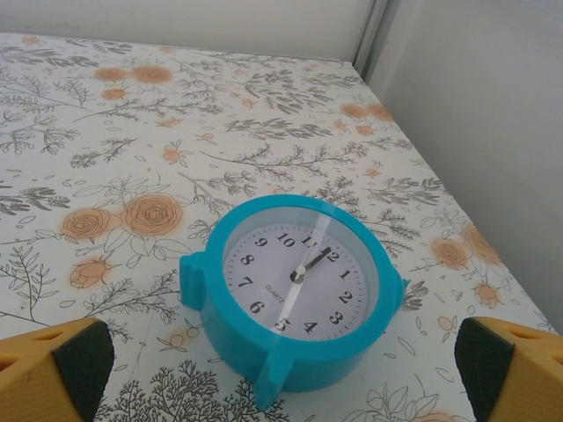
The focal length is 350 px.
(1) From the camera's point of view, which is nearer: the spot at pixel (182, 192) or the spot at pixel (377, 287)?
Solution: The spot at pixel (377, 287), by the look of it.
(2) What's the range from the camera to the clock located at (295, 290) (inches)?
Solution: Close to 7 inches.
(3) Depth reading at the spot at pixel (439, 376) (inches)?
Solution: It's roughly 8 inches from the lens.
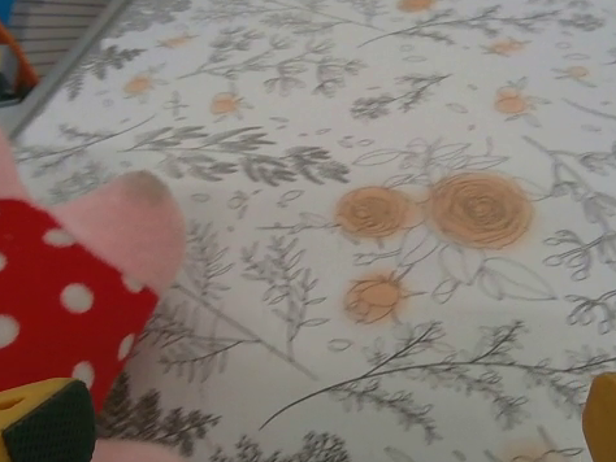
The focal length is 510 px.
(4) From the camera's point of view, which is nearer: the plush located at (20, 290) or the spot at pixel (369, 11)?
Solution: The plush located at (20, 290), by the look of it.
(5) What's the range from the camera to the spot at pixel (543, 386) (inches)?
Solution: Close to 6 inches.
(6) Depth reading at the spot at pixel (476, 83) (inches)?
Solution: It's roughly 10 inches from the lens.
